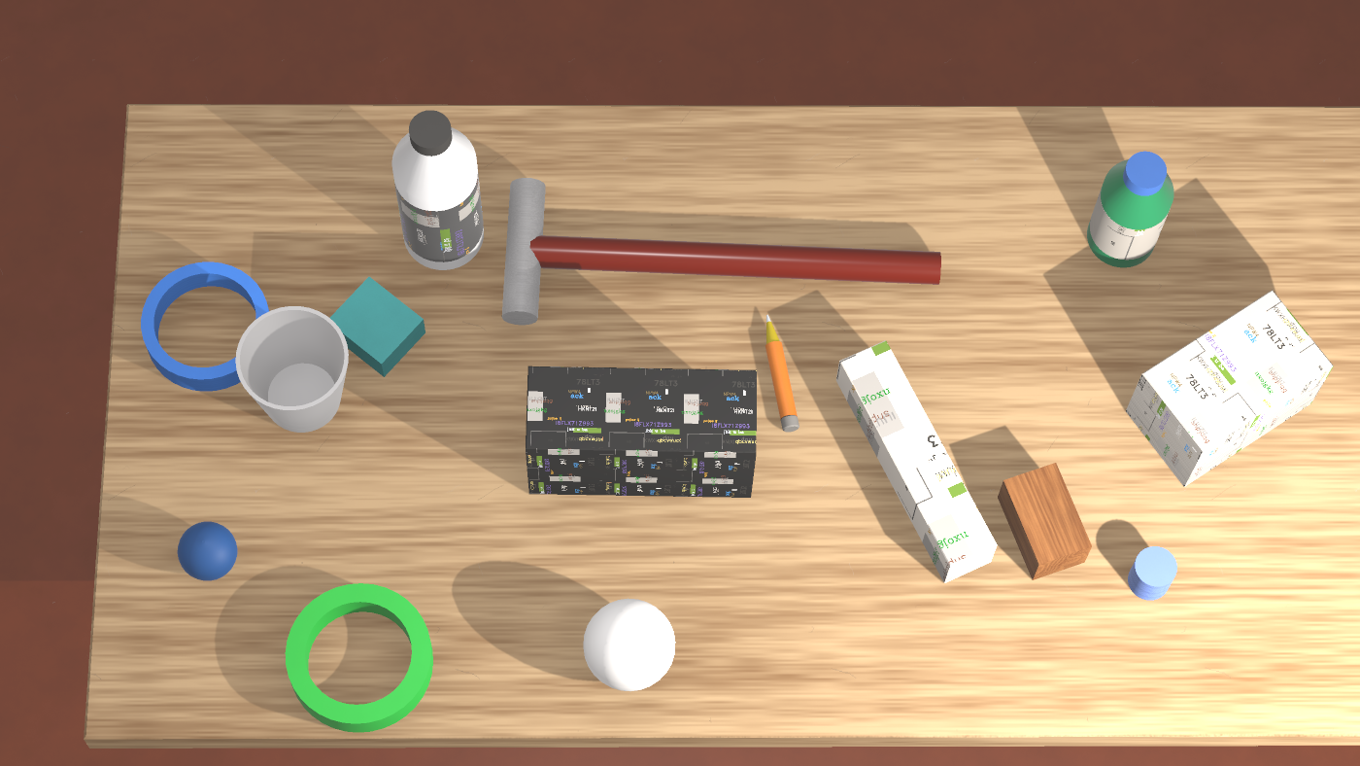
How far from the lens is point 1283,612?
216.9 cm

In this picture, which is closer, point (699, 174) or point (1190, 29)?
point (699, 174)

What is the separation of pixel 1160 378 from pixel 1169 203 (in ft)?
0.449

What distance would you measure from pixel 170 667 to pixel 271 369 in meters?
0.234

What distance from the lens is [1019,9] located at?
305.2 cm

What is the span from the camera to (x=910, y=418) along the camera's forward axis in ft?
7.138

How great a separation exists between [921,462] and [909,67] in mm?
943

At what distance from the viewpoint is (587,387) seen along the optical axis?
2120 mm

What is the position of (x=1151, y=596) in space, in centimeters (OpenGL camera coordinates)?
(34.3, -15.5, -216.2)

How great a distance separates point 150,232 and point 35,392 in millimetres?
663

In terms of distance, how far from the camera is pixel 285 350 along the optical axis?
220.2 cm

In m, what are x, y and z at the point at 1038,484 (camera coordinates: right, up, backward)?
(0.261, -0.074, -2.163)

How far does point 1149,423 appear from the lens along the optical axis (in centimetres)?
219.4

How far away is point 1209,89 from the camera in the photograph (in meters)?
3.022

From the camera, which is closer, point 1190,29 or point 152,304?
point 152,304

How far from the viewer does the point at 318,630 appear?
2143mm
